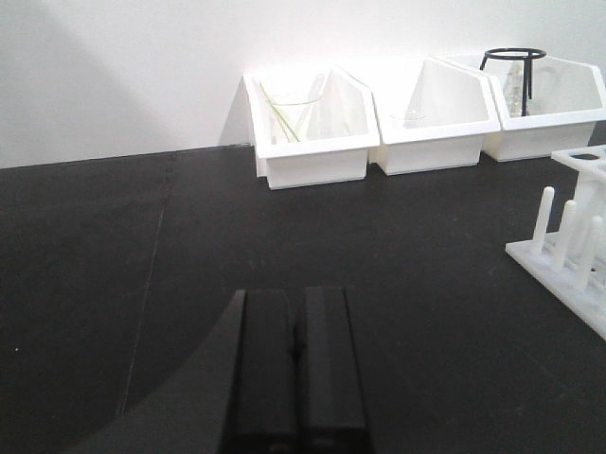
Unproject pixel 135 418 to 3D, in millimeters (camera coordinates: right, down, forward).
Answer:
(-23, 32, 69)

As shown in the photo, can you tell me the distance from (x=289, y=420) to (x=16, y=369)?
353mm

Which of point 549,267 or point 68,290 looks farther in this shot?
point 68,290

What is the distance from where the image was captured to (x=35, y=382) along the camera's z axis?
0.34 metres

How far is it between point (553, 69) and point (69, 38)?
2.371 feet

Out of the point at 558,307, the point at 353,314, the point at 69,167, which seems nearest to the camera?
the point at 353,314

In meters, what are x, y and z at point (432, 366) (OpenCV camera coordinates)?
(0.099, 0.114, 0.326)

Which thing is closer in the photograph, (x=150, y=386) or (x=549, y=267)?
(x=150, y=386)

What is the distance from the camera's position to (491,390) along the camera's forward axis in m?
0.30

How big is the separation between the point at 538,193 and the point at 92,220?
53.5 cm

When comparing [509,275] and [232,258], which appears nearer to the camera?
[509,275]

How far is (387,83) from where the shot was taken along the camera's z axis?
78.1cm

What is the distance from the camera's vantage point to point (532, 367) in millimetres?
319

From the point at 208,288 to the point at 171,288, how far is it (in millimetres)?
35

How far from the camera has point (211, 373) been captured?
0.269 feet

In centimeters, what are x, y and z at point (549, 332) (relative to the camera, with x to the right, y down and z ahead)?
(19.3, 9.6, 34.8)

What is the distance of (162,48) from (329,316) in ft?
2.28

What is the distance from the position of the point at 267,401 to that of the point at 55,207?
1.990ft

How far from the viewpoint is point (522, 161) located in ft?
2.10

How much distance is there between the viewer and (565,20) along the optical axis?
0.78 meters

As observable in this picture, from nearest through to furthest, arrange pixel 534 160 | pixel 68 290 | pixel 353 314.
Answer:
pixel 353 314
pixel 68 290
pixel 534 160

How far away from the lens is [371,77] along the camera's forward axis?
77.1 cm

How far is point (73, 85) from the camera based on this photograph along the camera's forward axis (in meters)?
0.72
